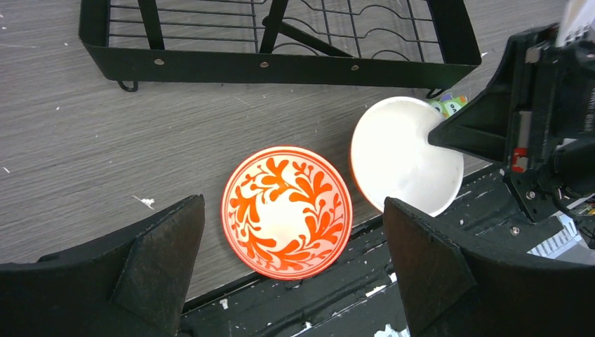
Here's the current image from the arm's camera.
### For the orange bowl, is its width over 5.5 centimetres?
yes

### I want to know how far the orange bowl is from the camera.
approximately 30.5 centimetres

